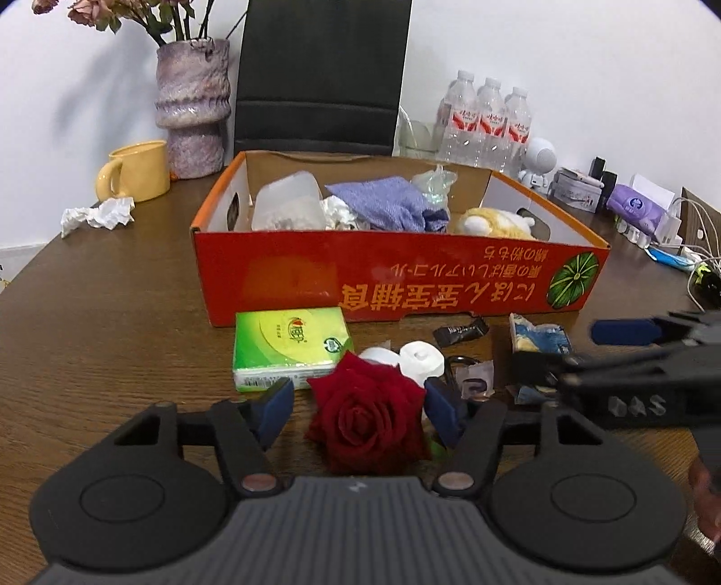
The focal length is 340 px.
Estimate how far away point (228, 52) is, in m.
0.409
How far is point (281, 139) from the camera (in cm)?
47.5
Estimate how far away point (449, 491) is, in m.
0.057
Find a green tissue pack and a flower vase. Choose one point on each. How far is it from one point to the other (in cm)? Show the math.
Green tissue pack: pixel (296, 344), depth ≈ 18.2 cm
Flower vase: pixel (193, 86), depth ≈ 39.2 cm
Offset in the image plane ≈ 41.5 cm
Depth offset = 39.2 - 18.2 = 21.0 cm
Distance = √(offset in the image plane² + depth offset²) = √(41.5² + 21.0²) = 46.5 cm
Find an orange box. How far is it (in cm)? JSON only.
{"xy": [376, 275], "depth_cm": 20.9}
